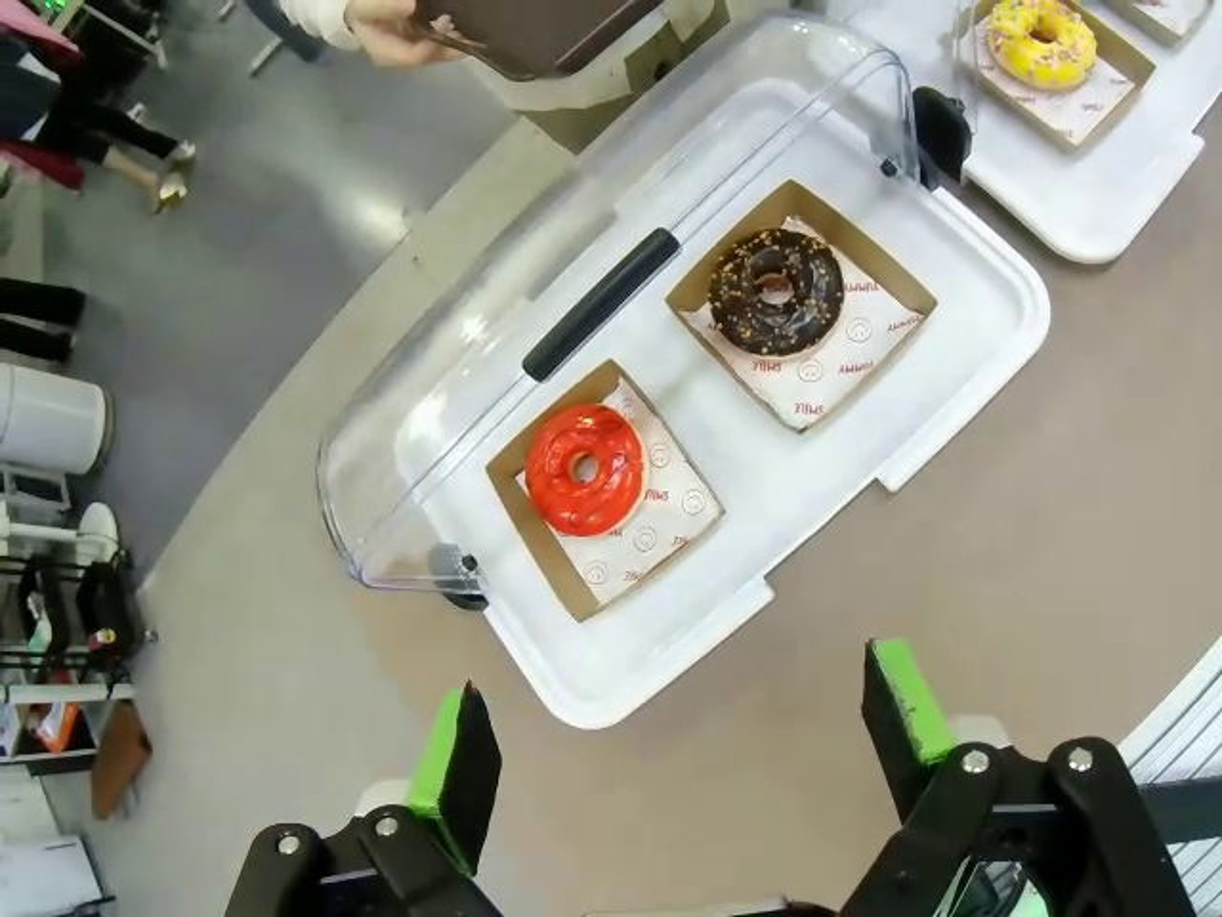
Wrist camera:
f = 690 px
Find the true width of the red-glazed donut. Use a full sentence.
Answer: The span of the red-glazed donut from edge to edge is 86mm.
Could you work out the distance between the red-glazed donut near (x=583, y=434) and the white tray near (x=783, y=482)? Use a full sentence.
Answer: Measured point to point, the red-glazed donut near (x=583, y=434) and the white tray near (x=783, y=482) are 143mm apart.
